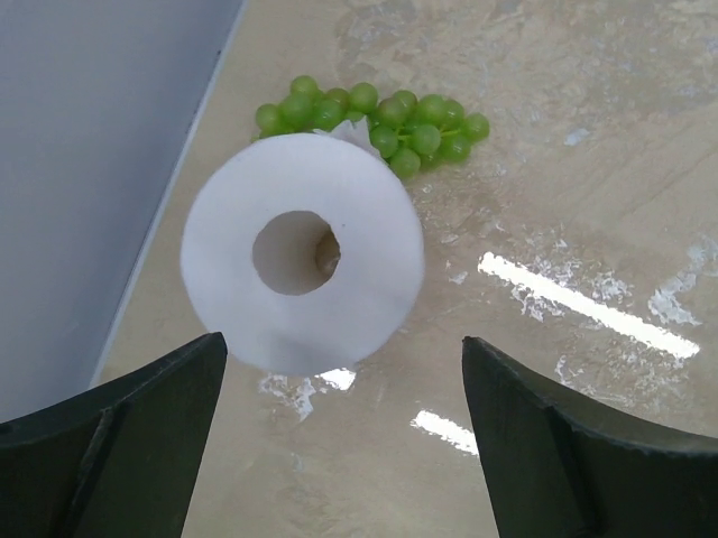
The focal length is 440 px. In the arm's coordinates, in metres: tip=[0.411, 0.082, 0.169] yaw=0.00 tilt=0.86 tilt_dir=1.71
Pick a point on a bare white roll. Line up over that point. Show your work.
Bare white roll: at (260, 218)
Going straight down, the gripper lands at: (360, 329)
Error right in the image ≈ -0.044 m
Error up in the image ≈ 0.048 m
Image right, in the arm's axes = (cos(yaw), sin(yaw)) = (cos(0.00), sin(0.00)) = (1.000, 0.000)
Image up, in the arm's axes = (-sin(yaw), cos(yaw)) = (0.000, 1.000)
Move = error right × image right + error up × image up = -0.044 × (1.000, 0.000) + 0.048 × (0.000, 1.000) = (-0.044, 0.048) m
Goal = tip + move = (0.411, 0.082) + (-0.044, 0.048) = (0.367, 0.130) m
Distance to move = √((-0.044)² + 0.048²) = 0.065 m
Lined up before moving (within 0.02 m)? 0.065 ≥ 0.02, so no
